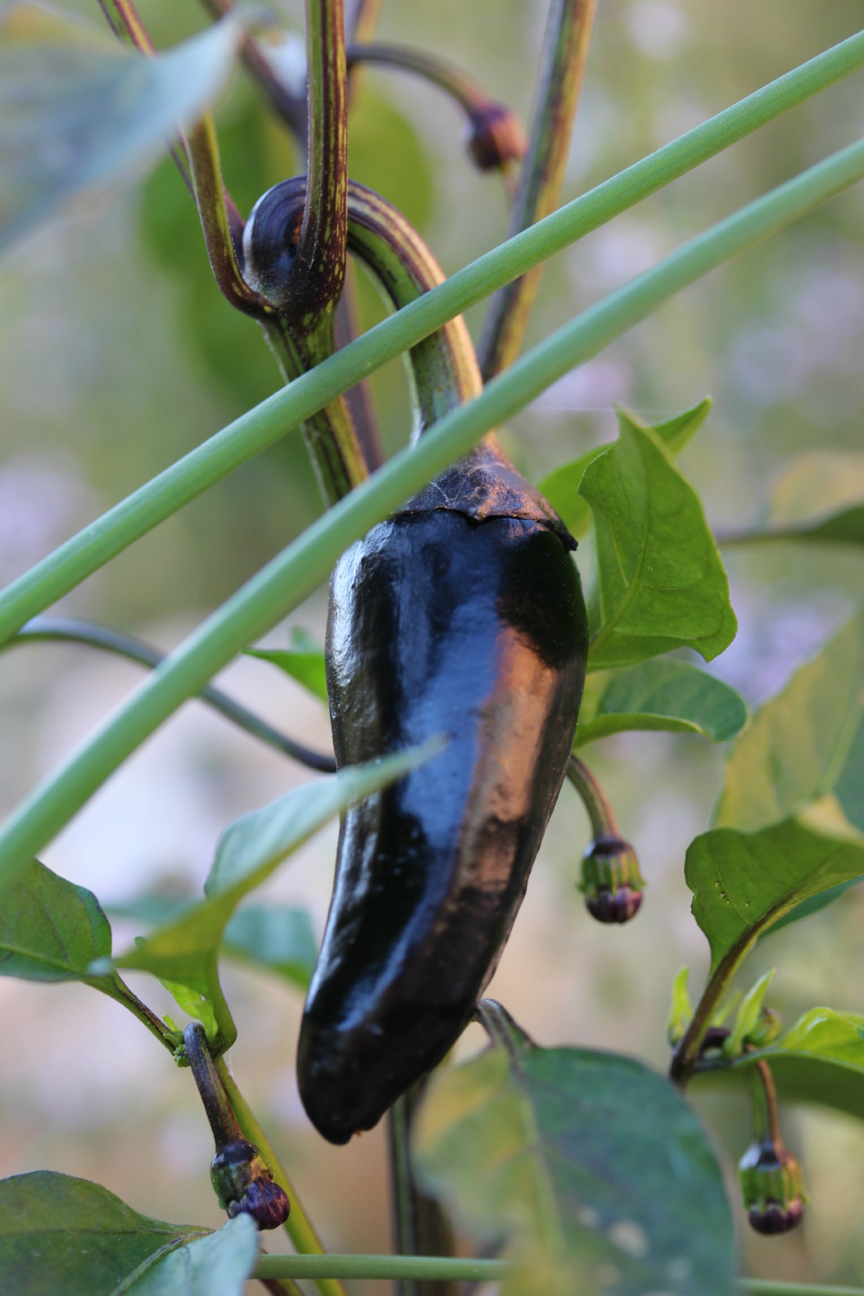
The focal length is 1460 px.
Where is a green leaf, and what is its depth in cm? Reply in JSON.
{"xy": [257, 864], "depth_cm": 10.5}
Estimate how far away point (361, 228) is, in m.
0.140
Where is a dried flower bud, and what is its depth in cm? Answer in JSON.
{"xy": [771, 1187], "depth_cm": 15.8}
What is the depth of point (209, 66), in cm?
10.0
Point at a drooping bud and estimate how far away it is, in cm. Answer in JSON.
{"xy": [232, 1146], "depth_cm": 13.0}
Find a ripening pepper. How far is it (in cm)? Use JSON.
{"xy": [469, 806], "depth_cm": 12.2}
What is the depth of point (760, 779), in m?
0.135
